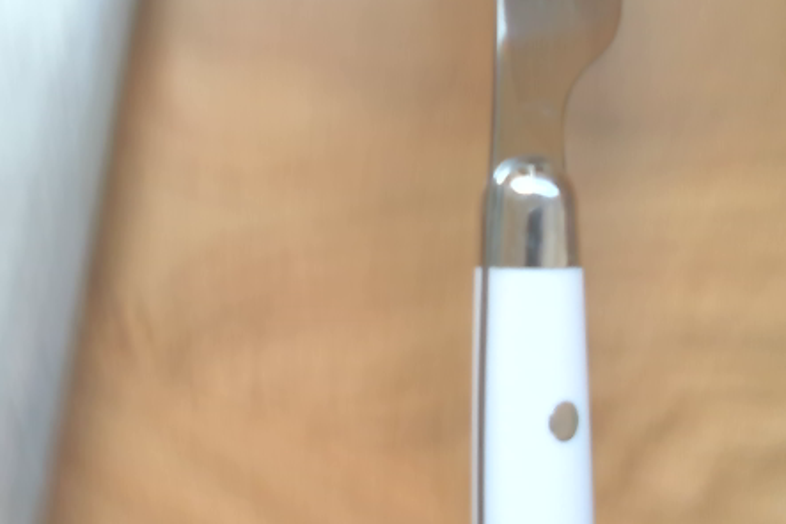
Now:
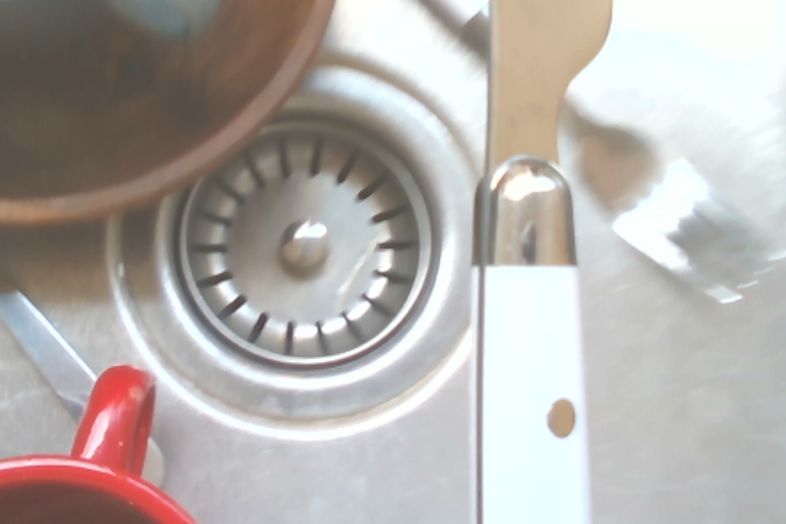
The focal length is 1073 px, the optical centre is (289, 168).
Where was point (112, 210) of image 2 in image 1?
out of view
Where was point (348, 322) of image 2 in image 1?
out of view
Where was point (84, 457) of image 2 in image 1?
out of view
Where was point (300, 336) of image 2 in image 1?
out of view
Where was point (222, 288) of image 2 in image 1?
out of view
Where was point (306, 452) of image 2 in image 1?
out of view
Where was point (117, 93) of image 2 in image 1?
out of view
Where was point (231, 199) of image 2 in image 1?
out of view
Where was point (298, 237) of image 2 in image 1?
out of view
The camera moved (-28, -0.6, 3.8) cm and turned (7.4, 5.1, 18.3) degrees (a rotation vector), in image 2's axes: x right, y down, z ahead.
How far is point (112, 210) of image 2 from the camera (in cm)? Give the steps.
Same point in image 1: out of view, so can't triangulate
Depth by eye ≈ 26.7 cm
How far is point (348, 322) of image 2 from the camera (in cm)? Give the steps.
Same point in image 1: out of view, so can't triangulate
Depth by eye ≈ 33.1 cm
